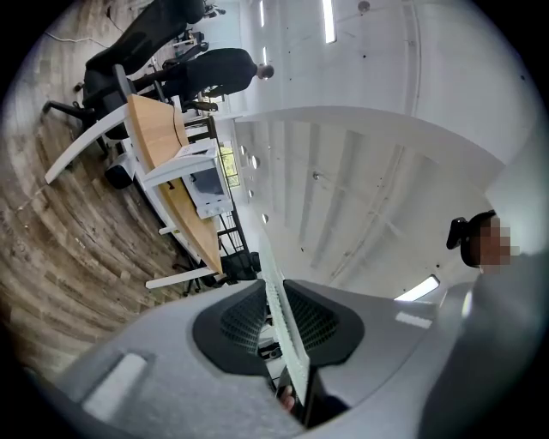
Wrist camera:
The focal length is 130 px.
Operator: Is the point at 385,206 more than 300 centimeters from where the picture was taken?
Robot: No.
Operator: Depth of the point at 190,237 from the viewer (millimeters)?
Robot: Approximately 636 millimeters.
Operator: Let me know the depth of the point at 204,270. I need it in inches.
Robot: Approximately 36.0 inches.
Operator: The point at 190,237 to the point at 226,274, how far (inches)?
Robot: Approximately 41.7 inches.
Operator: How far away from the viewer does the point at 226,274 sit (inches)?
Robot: Approximately 58.6 inches.
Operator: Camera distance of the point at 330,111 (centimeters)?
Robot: Approximately 108.0 centimeters.
